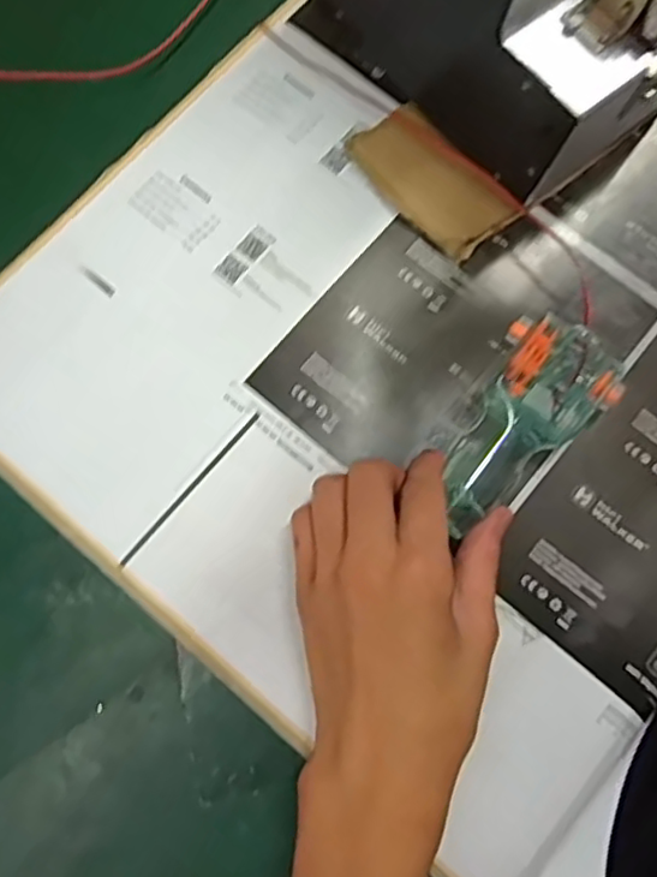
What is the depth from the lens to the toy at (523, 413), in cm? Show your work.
Edges: (448, 527), (620, 367)
Real span across the line of sight ≈ 11.8 cm
Apparent span = √((620 − 448)² + (527 − 367)²) = 235 px
Focal length ≈ 710 px
Distance = focal length × real span / apparent span = 710 × 11.8 / 235 = 35.7 cm
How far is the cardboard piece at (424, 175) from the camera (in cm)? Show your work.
Edges: (369, 128), (492, 236)
Real span across the line of sight ≈ 9.2 cm
Apparent span = √((492 − 369)² + (236 − 128)²) = 164 px
Distance = focal length × real span / apparent span = 710 × 9.2 / 164 = 39.8 cm
